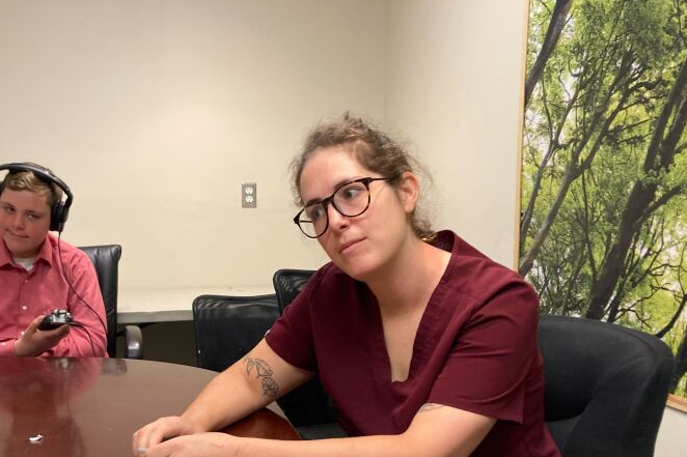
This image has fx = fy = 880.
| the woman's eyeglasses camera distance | 1.28 m. |
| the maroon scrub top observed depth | 1.18 m. |
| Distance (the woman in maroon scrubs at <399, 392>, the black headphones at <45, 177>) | 1.15 m. |
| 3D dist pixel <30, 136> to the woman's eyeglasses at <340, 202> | 1.99 m. |
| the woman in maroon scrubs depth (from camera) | 1.30 m. |
